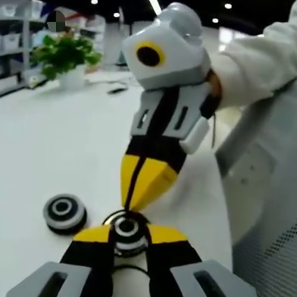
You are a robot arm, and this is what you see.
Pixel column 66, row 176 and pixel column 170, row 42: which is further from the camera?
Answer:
pixel column 66, row 176
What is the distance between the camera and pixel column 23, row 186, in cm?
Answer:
16.0 cm
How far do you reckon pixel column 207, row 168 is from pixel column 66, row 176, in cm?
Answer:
20.7 cm
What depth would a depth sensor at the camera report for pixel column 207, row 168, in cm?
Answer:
24.0 cm
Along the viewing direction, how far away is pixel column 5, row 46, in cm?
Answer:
113.7 cm
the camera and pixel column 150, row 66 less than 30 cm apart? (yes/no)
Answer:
yes
